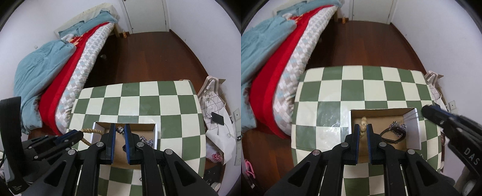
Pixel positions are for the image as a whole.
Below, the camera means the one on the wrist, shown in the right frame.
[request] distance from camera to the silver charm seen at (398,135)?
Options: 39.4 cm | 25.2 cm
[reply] 25.2 cm
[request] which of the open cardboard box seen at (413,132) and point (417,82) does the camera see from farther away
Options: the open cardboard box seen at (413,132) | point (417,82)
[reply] point (417,82)
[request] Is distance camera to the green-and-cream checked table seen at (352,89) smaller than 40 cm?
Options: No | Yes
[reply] Yes
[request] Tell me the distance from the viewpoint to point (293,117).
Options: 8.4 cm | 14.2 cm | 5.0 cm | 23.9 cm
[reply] 23.9 cm
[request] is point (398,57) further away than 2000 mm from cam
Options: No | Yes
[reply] No
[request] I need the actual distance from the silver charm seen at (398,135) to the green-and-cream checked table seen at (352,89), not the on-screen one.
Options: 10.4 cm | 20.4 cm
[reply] 20.4 cm
